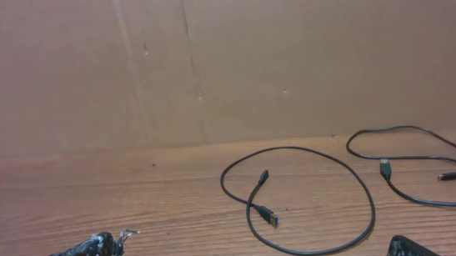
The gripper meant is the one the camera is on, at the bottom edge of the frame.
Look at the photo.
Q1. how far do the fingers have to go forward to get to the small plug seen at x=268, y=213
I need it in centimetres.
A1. Roughly 24.1 centimetres.

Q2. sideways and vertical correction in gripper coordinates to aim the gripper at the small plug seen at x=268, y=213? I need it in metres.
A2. Shift 0.014 metres to the right and 0.173 metres down.

